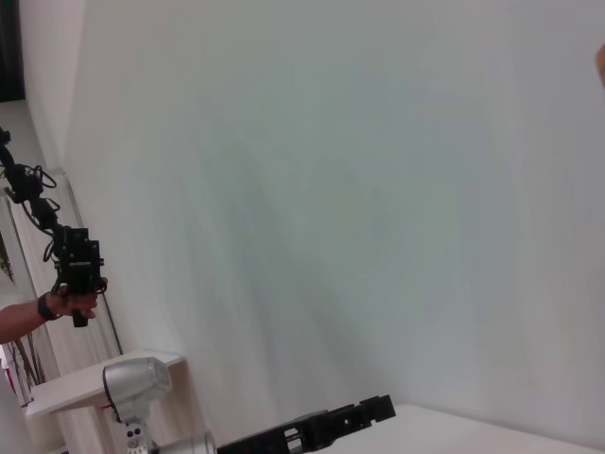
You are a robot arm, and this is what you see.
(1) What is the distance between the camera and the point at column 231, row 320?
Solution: The depth of the point at column 231, row 320 is 51 inches.
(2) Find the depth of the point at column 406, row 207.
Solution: The distance between the lens and the point at column 406, row 207 is 27 inches.
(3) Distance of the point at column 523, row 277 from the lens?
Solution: The camera sees the point at column 523, row 277 at a depth of 23 inches.
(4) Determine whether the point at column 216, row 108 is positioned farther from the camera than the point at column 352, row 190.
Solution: yes
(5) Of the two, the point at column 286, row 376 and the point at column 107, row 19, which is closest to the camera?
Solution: In the comparison between the point at column 286, row 376 and the point at column 107, row 19, the closer to the camera is the point at column 286, row 376.
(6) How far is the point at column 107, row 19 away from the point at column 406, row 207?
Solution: The point at column 406, row 207 lies at a distance from the point at column 107, row 19 of about 43 inches.
